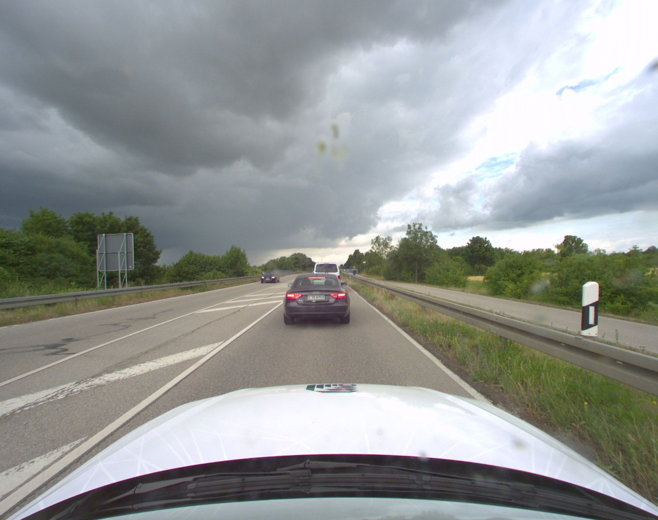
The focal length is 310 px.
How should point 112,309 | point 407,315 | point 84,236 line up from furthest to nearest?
point 84,236 > point 112,309 > point 407,315

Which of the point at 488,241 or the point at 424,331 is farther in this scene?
the point at 488,241

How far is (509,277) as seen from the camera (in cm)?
1625

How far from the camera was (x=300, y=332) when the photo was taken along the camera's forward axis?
7.43 metres

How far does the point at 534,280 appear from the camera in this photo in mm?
15204

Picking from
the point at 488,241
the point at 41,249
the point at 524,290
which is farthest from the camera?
the point at 488,241

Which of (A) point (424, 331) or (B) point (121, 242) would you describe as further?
(B) point (121, 242)

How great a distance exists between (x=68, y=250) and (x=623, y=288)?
3292cm

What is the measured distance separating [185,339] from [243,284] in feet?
86.4

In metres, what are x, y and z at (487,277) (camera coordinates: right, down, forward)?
(9.51, 1.07, 18.49)

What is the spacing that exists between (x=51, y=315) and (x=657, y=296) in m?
20.4

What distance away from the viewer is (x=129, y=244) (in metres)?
17.1

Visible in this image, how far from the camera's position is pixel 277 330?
7.69 meters

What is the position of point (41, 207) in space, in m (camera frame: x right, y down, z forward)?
(-25.90, -4.62, 27.73)

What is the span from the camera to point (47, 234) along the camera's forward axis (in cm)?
2701

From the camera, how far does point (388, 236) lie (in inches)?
1791

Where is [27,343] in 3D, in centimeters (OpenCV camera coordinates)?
(-650, 178, 657)

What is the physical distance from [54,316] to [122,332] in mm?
5046

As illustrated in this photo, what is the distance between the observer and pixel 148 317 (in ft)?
33.5

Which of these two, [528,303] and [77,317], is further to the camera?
[528,303]

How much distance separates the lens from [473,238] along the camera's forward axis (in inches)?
2799

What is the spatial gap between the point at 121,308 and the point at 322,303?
1014 cm

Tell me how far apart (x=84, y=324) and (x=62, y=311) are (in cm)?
295
